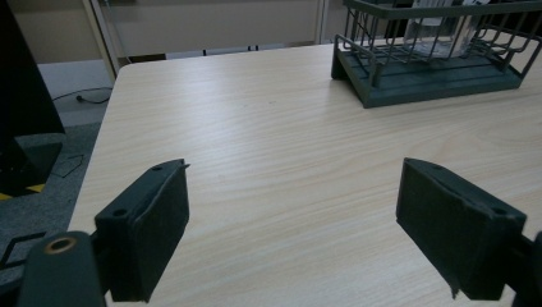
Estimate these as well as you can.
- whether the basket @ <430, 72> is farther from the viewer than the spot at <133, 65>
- No.
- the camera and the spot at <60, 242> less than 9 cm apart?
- Yes.
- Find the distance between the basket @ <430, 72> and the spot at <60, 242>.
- 407 mm.
